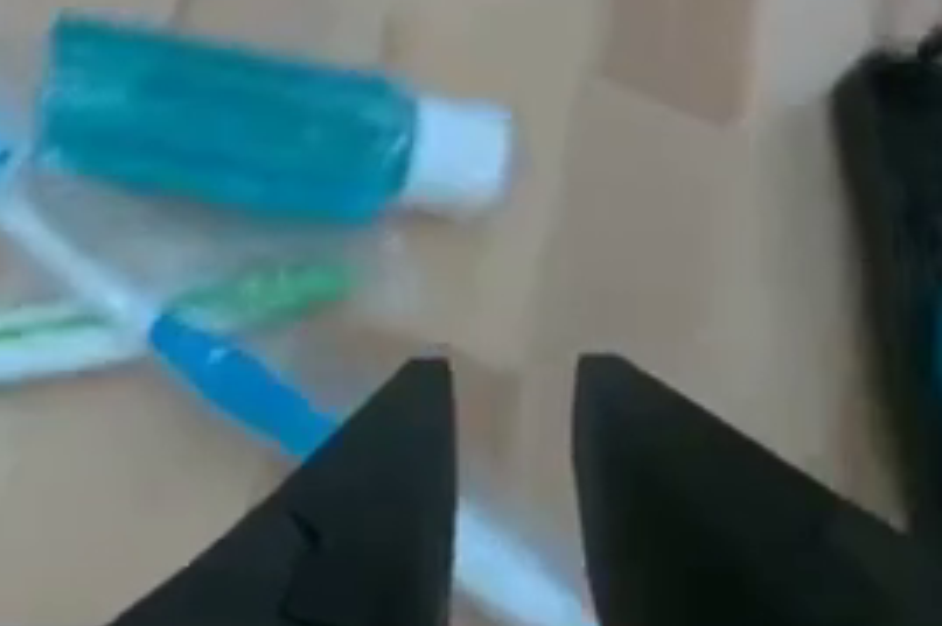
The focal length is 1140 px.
Query: Would you need to subtract from the blue bottle located at (183, 117)'s x-coordinate to reach the centre's x?
Options: yes | no
Result: no
Query: If the picture were gradually cropped from its right side, which of the blue bottle located at (183, 117) or the white cap located at (463, 131) would survive longer?
Options: the blue bottle | the white cap
Result: the blue bottle
